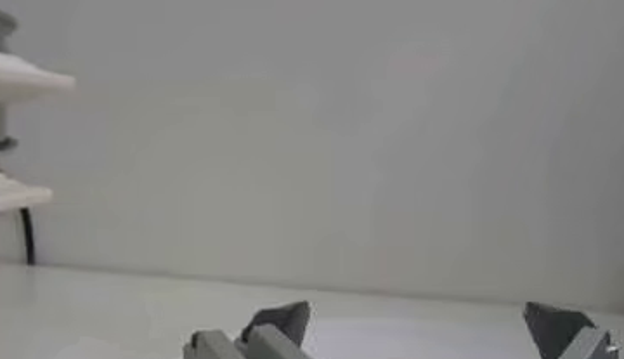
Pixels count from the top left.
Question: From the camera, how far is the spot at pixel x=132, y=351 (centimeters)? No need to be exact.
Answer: About 43 cm.

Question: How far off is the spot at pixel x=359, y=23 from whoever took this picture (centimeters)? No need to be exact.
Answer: About 56 cm.

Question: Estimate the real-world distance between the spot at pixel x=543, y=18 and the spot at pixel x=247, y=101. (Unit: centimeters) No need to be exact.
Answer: About 31 cm.

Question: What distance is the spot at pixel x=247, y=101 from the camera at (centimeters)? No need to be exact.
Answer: About 59 cm.

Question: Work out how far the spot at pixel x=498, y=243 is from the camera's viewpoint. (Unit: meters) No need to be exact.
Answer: About 0.57 m.

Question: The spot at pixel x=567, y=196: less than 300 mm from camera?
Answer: No.

